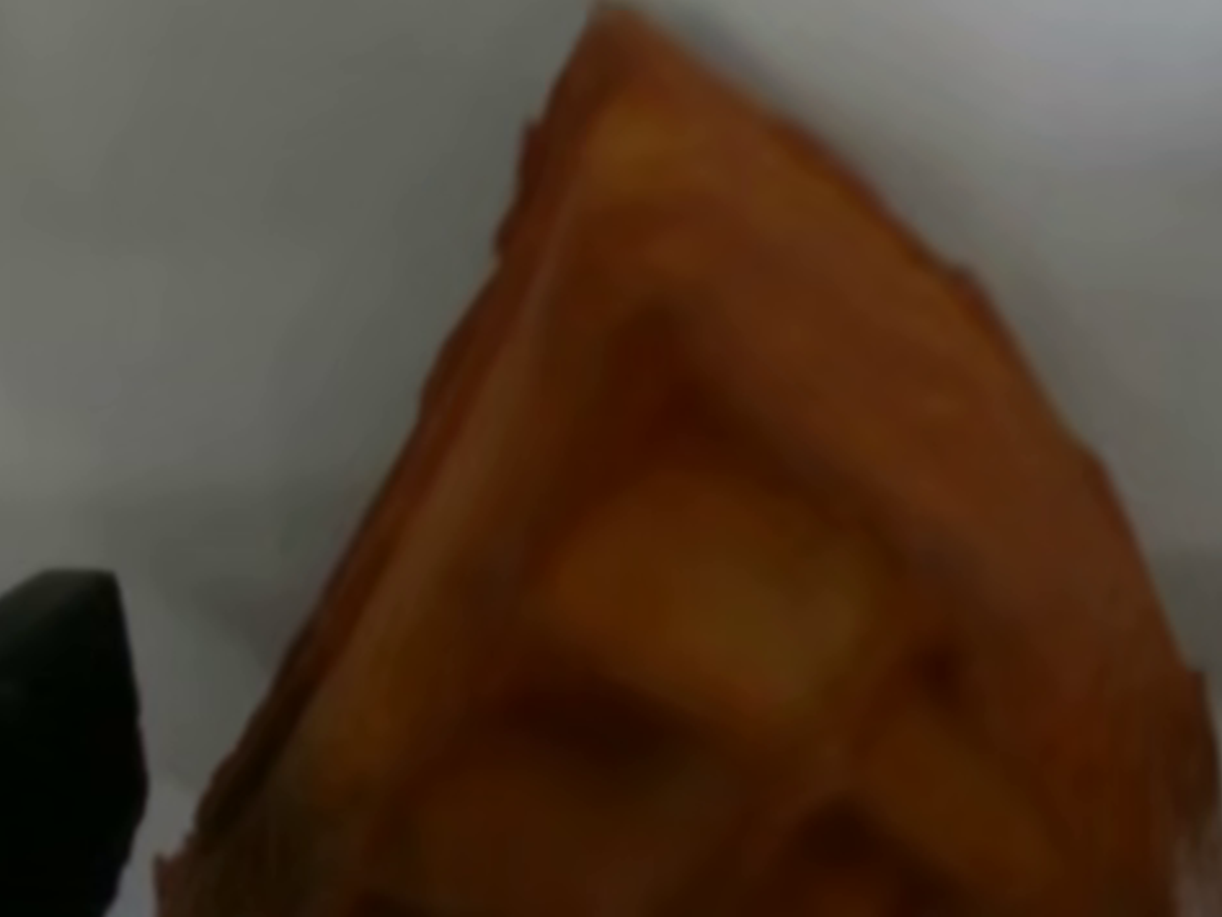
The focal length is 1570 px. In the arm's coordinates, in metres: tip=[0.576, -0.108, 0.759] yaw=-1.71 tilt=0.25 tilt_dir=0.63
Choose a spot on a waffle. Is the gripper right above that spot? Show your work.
Waffle: at (755, 585)
Spot straight below the gripper: (789, 693)
Error right in the picture: about 0.000 m
Error up in the picture: about 0.019 m
Picture right, in the arm's axes = (cos(yaw), sin(yaw)) = (cos(-1.71), sin(-1.71)) = (-0.139, -0.990)
Picture up, in the arm's axes = (-sin(yaw), cos(yaw)) = (0.990, -0.139)
Move = error right * picture right + error up * picture up = 0.000 * (-0.139, -0.990) + 0.019 * (0.990, -0.139) = (0.019, -0.003) m
Goal = tip + move = (0.576, -0.108) + (0.019, -0.003) = (0.595, -0.111) m
Distance to move = sqrt(0.019^2 + (-0.003)^2) = 0.019 m
Lined up (within 0.02 m)? 0.019 < 0.02, so yes
